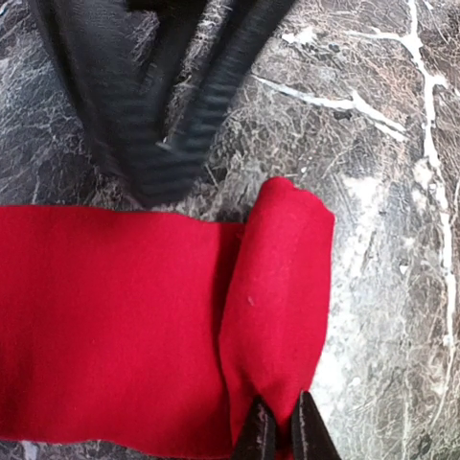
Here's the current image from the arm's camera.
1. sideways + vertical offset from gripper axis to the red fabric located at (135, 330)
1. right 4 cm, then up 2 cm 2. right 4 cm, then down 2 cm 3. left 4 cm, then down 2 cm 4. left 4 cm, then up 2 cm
4. left 4 cm, then up 2 cm
